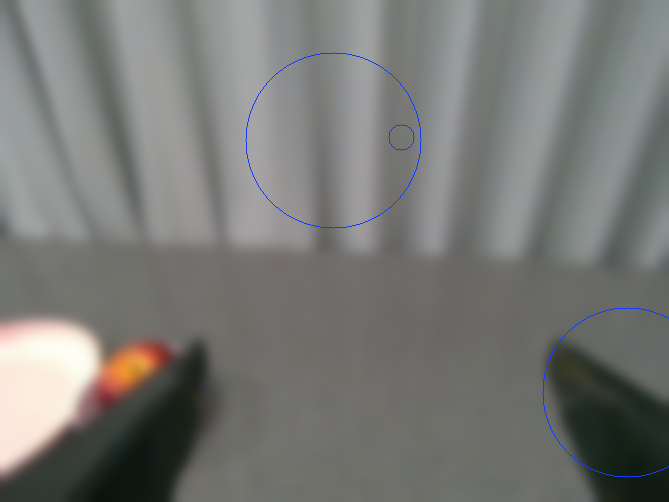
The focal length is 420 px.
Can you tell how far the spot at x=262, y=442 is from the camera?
I'd say 40.4 centimetres.
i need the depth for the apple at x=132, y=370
Its depth is about 36.5 centimetres.
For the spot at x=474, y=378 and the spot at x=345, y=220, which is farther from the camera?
My answer is the spot at x=345, y=220.
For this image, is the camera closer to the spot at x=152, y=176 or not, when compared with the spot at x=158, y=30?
No.
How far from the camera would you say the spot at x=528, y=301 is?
About 60.7 centimetres from the camera.
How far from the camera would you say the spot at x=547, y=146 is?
About 62.4 centimetres from the camera.
